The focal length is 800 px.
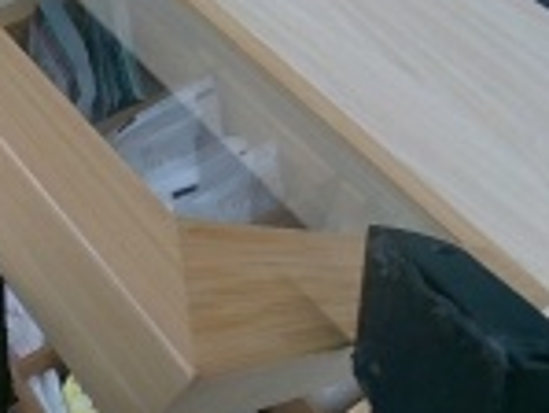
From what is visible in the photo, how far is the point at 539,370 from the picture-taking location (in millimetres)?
71

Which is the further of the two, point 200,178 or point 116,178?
point 200,178

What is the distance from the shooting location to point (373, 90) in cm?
45.5

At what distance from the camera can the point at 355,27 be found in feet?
1.59

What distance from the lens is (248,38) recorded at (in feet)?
1.12

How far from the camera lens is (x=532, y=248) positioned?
406mm

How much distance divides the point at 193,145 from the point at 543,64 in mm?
265

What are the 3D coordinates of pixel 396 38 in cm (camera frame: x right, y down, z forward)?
(6.6, -9.6, 48.5)

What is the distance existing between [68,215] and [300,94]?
25.0cm

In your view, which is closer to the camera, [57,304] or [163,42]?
[57,304]

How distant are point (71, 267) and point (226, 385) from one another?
0.02 meters

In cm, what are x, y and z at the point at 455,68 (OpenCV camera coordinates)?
(9.7, -7.7, 47.9)

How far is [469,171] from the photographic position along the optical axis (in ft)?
1.41

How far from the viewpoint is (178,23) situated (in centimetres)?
34.1

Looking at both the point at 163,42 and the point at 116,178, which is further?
the point at 163,42

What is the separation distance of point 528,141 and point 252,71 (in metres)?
0.18

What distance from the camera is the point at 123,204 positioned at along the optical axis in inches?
3.74

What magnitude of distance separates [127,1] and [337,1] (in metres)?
0.18

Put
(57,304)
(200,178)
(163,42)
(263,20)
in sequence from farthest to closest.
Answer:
(263,20)
(163,42)
(200,178)
(57,304)

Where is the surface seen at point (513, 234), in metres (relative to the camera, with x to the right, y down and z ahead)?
(0.110, 0.014, 0.409)

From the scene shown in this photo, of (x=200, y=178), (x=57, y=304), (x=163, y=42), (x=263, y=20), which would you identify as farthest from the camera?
(x=263, y=20)

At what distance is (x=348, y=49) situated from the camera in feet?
1.55

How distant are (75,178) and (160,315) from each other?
0.02 meters
